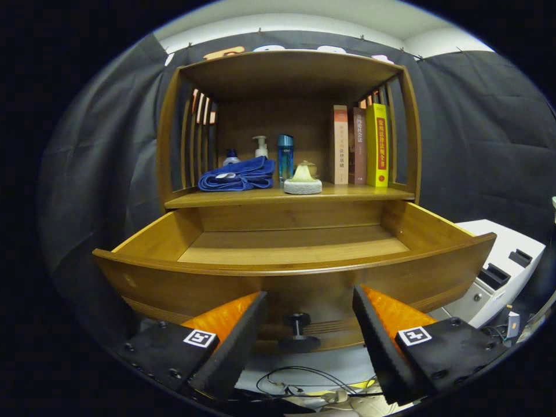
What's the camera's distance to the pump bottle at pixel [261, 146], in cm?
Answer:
64.2 cm.
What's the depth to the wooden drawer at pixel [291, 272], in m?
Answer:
0.126 m.
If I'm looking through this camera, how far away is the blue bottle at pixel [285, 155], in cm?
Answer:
62.8 cm.
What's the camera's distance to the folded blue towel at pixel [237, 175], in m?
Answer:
0.465 m.
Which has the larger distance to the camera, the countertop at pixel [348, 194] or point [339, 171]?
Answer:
Point [339, 171].
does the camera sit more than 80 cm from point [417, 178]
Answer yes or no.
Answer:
No.
